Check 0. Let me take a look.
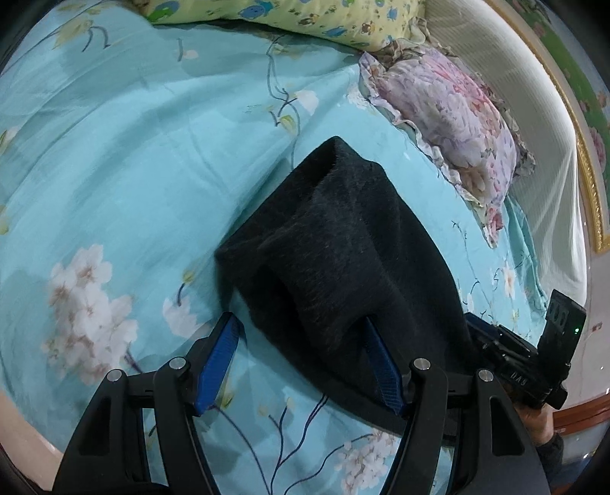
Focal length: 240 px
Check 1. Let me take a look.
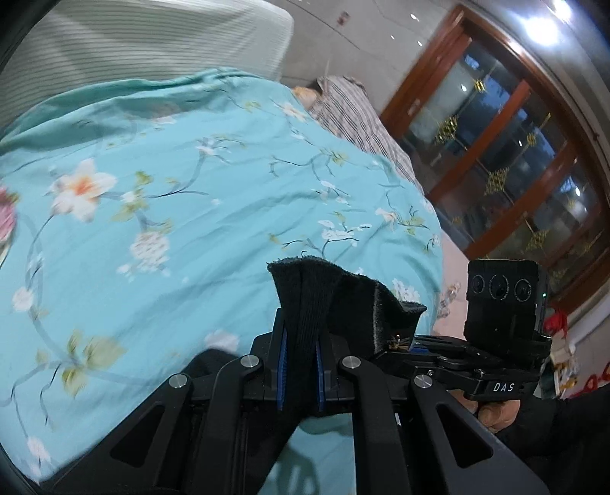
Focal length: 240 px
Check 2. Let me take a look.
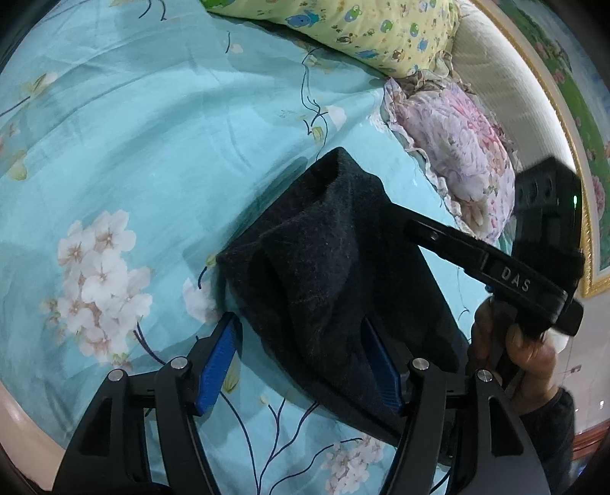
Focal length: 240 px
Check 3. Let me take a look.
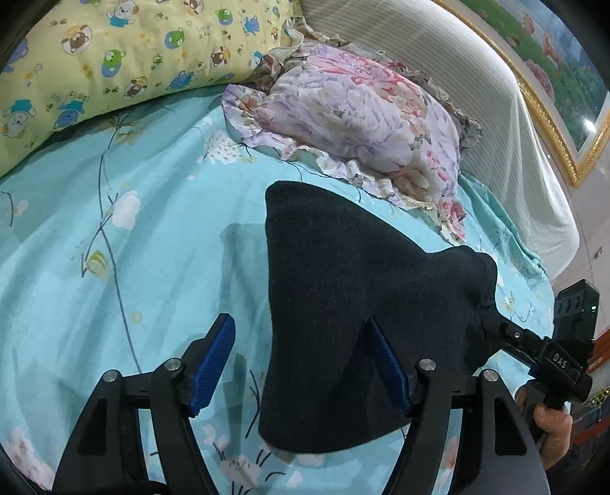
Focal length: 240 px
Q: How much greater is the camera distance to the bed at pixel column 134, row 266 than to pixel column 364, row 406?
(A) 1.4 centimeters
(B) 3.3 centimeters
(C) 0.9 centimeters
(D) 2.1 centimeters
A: (B) 3.3 centimeters
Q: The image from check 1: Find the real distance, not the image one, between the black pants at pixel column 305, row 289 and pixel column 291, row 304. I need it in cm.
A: 0.9 centimeters
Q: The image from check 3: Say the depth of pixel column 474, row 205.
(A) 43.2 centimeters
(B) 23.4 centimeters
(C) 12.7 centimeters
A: (A) 43.2 centimeters
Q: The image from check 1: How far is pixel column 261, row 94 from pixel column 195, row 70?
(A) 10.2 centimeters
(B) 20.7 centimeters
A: (B) 20.7 centimeters
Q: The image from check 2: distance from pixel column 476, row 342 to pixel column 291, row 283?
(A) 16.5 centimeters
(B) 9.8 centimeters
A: (A) 16.5 centimeters
